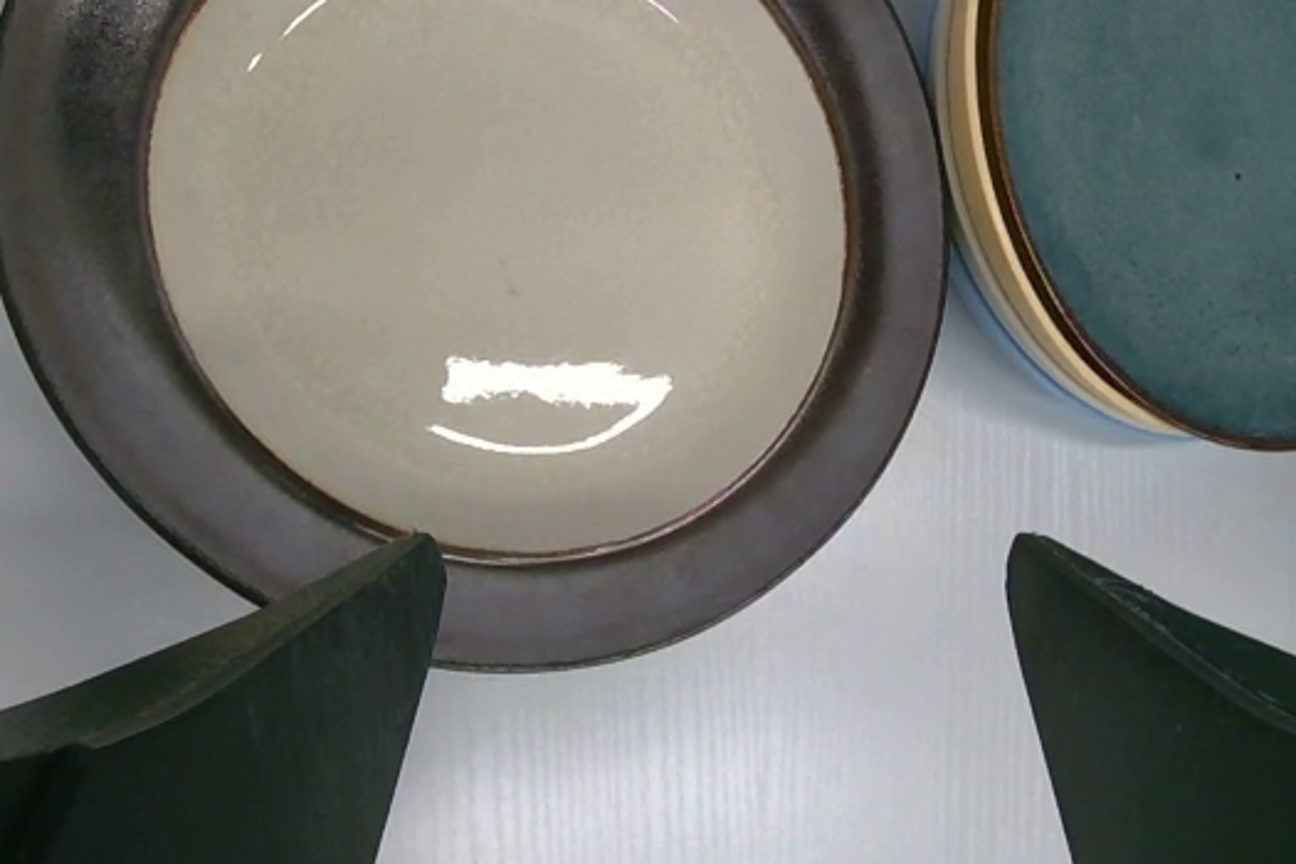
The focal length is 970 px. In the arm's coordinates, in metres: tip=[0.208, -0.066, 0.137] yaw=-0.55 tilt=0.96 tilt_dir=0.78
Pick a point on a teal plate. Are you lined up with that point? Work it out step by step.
Teal plate: at (1250, 48)
Where the gripper would land if it went straight down: (598, 524)
Error right in the picture ≈ 0.210 m
Error up in the picture ≈ 0.151 m
Picture right, in the arm's axes = (cos(yaw), sin(yaw)) = (cos(-0.55), sin(-0.55)) = (0.853, -0.523)
Picture up, in the arm's axes = (-sin(yaw), cos(yaw)) = (0.523, 0.853)
Move = error right · picture right + error up · picture up = 0.210 · (0.853, -0.523) + 0.151 · (0.523, 0.853) = (0.258, 0.019) m
Target = tip + move = (0.208, -0.066) + (0.258, 0.019) = (0.466, -0.047) m
Length of the move = √(0.258² + 0.019²) = 0.259 m
Lined up (within 0.02 m)? 0.259 ≥ 0.02, so no
